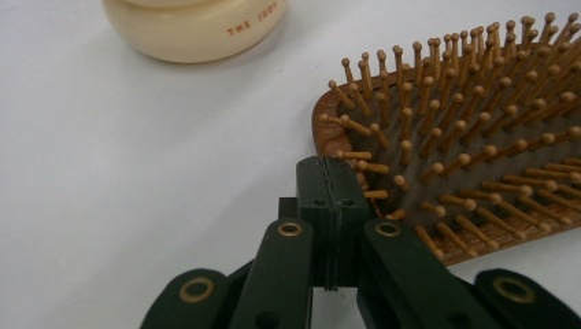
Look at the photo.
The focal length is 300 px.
Q: Give the depth of the spot at pixel (380, 93) relative to the camera. Report lengths in centimetres. Number only.
A: 10.5
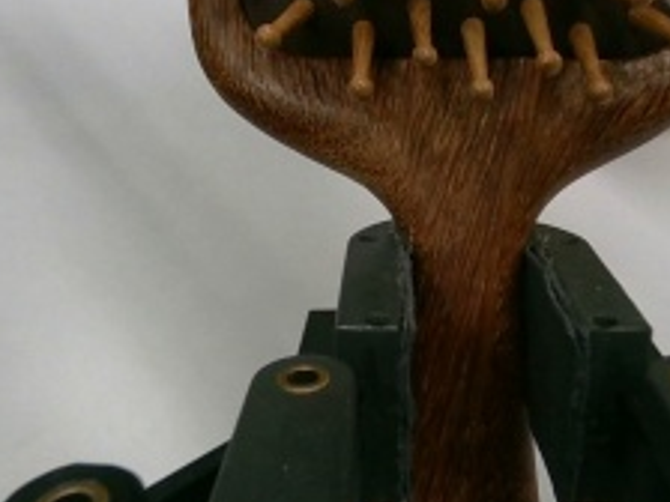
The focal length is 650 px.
Q: Give the depth of the spot at pixel (647, 85) relative to the camera. Report lengths in centimetres. Number only.
A: 8.0
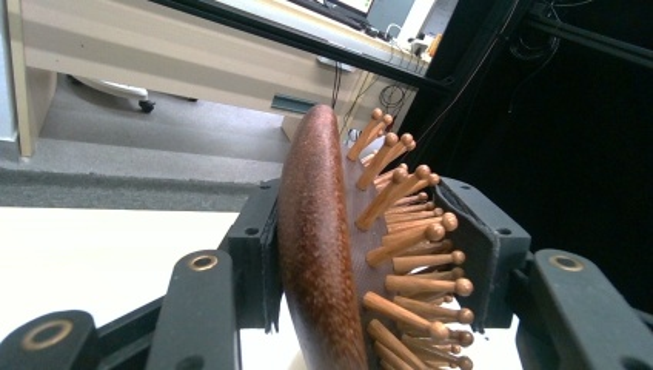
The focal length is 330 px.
Q: Give the depth of the spot at pixel (444, 50) relative to the camera. Report lengths in centimetres. Number only.
A: 123.1
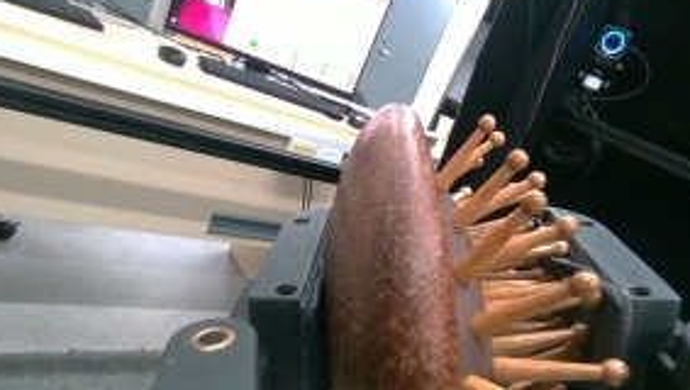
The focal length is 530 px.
Q: Give the depth of the spot at pixel (196, 193) relative to the camera. Report lengths in centimetres. Number only.
A: 142.5
